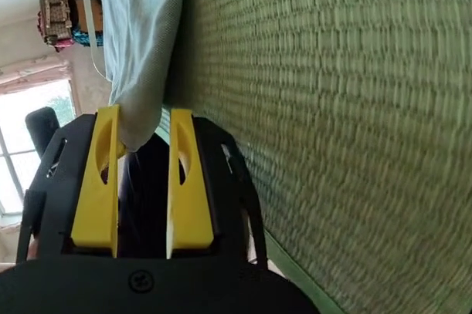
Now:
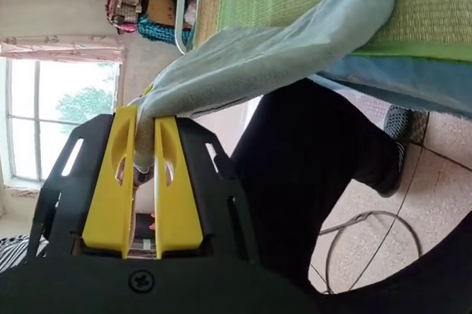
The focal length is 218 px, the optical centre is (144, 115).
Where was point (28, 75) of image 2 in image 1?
out of view
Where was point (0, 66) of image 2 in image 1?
out of view
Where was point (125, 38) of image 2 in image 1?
[66, 52]
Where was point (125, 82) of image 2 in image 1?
[79, 96]
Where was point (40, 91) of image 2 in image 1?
[1, 126]
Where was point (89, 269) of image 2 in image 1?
on the gripper
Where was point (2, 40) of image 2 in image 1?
out of view
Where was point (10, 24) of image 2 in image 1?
out of view
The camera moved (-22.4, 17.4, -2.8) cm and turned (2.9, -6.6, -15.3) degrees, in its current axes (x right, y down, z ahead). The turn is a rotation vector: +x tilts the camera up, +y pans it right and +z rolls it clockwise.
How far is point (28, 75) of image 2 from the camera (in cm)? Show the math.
Match in image 1: out of view, so can't triangulate
Estimated depth ≈ 348.8 cm
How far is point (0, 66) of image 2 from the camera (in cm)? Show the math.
Match in image 1: out of view, so can't triangulate
Estimated depth ≈ 327.9 cm
